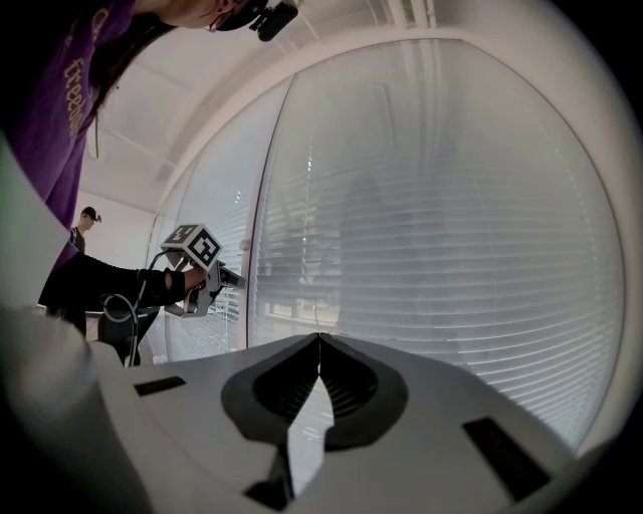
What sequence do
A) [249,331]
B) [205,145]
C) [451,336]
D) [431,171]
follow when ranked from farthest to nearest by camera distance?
[205,145] → [249,331] → [431,171] → [451,336]

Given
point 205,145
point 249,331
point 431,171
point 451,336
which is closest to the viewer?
point 451,336

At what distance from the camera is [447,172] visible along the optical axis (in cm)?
21.9

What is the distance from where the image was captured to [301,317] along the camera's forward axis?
0.307 meters

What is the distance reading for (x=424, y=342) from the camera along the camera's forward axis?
0.661 feet

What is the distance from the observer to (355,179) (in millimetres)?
303

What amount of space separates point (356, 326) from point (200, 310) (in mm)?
283

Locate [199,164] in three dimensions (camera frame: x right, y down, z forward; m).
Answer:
(-1.078, -0.815, 0.988)

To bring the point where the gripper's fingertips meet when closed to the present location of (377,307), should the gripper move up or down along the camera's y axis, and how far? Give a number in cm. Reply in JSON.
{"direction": "down", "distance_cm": 3.5}

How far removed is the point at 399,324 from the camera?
8.87 inches

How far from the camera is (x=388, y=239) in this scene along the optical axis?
256 mm

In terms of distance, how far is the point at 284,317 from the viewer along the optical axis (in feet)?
1.069

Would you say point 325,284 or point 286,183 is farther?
point 286,183

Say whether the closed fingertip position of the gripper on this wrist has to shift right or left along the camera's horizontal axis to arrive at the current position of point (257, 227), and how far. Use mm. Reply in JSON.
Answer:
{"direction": "left", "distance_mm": 175}

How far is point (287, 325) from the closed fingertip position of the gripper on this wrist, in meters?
0.246

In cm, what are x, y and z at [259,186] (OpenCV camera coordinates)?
(-19.4, -21.9, 42.6)

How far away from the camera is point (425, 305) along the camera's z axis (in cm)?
21.2

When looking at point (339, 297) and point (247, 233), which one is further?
point (247, 233)

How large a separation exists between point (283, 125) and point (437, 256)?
0.660 meters

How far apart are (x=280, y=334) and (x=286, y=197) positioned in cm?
34.6

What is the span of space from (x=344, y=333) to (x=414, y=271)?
168mm

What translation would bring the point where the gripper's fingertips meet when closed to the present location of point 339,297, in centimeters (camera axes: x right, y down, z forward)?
(3.9, 2.4, 17.3)

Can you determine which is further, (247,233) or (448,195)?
(247,233)

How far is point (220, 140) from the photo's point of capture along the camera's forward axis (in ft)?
2.798

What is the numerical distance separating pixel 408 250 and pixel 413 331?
5.39 inches

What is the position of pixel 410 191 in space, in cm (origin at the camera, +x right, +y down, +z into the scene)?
(16.5, -12.3, 24.8)

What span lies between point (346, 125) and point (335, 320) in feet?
1.607
